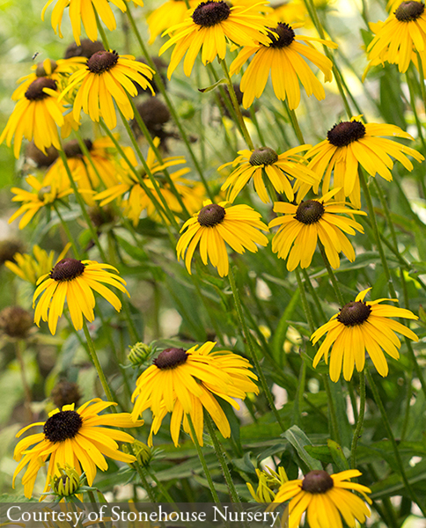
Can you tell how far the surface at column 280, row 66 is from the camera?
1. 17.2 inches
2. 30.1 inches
1
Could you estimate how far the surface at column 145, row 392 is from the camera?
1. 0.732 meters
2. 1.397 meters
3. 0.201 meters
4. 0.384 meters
4
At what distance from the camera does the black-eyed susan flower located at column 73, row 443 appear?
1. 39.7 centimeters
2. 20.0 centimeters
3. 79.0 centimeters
1
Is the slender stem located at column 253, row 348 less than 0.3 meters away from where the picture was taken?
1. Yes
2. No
2
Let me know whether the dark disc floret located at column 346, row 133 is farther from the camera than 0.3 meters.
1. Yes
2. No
1
